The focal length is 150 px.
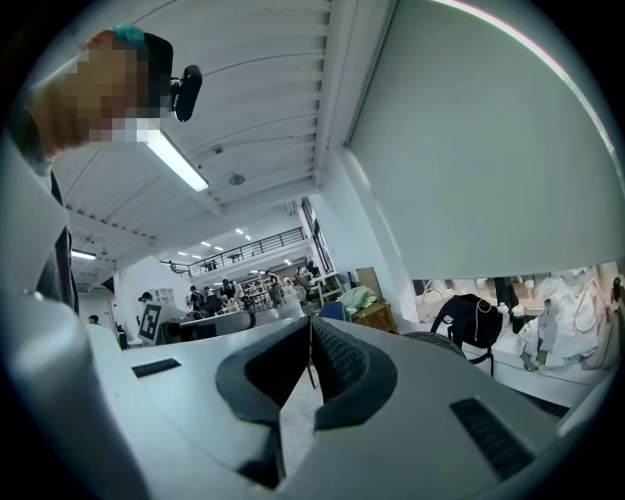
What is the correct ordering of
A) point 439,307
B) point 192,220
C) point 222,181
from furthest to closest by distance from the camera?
point 192,220 → point 222,181 → point 439,307

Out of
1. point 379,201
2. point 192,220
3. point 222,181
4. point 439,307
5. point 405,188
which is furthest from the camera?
point 192,220

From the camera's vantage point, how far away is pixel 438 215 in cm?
84.1

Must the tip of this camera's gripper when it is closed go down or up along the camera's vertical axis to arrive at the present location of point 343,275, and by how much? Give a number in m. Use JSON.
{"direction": "down", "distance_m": 0.471}

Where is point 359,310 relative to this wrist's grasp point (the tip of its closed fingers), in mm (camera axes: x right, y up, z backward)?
(463, -567, -1257)

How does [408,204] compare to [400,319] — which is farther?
[400,319]

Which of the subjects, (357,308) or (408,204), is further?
(357,308)

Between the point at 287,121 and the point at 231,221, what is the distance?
5.916ft

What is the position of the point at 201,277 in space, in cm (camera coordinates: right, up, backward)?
(-341.3, -91.7, -379.6)

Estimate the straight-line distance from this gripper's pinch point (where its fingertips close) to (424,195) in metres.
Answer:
1.23

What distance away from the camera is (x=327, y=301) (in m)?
2.49

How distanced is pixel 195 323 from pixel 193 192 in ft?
7.29

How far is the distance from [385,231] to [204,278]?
481.0 centimetres

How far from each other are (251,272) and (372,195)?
3698 mm

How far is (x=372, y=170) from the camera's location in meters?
1.37

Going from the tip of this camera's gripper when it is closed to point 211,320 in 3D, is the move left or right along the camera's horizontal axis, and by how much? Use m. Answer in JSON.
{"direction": "left", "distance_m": 0.120}

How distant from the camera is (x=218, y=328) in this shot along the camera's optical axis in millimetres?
151

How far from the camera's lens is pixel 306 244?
4.05 metres

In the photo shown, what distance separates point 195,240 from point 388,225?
10.125 ft

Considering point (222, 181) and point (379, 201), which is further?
point (222, 181)

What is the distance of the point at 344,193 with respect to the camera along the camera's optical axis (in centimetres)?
178.2

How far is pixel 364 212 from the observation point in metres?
1.48

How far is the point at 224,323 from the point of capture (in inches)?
6.16

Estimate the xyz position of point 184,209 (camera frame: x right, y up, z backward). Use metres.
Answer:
(-2.192, 0.647, -1.966)

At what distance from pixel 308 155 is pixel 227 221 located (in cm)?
174.1

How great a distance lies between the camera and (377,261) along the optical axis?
153.6 cm

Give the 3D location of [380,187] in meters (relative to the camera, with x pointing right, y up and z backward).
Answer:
(0.679, 0.611, -1.370)
